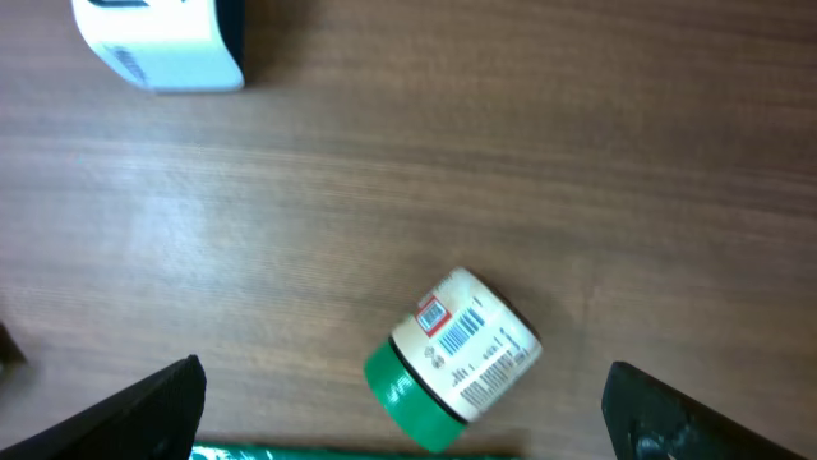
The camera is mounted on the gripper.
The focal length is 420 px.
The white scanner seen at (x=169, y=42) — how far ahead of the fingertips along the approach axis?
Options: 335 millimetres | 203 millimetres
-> 203 millimetres
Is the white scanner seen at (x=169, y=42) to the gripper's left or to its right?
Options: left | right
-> left
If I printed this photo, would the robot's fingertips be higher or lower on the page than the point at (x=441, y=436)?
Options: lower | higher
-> higher
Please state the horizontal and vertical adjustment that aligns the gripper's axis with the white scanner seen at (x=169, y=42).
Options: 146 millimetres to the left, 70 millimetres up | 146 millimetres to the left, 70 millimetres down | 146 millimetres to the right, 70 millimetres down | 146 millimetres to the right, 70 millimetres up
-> 146 millimetres to the left, 70 millimetres up
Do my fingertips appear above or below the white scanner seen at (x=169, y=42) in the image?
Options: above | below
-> below
